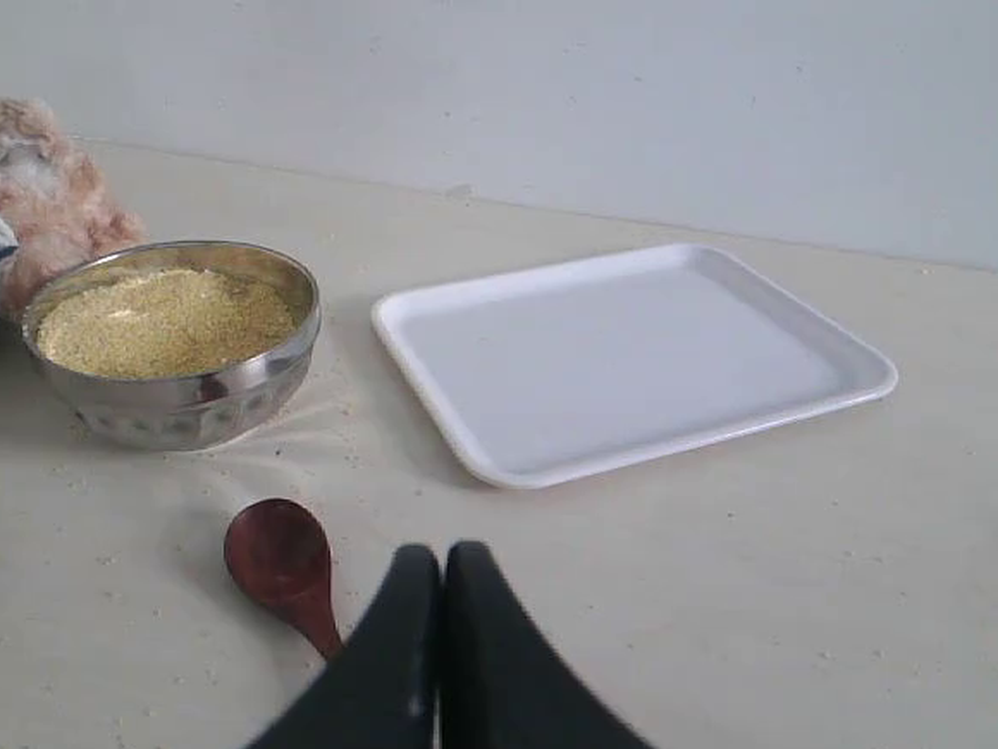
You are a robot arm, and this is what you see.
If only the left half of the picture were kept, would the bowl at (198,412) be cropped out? no
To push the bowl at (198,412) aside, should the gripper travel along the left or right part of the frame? left
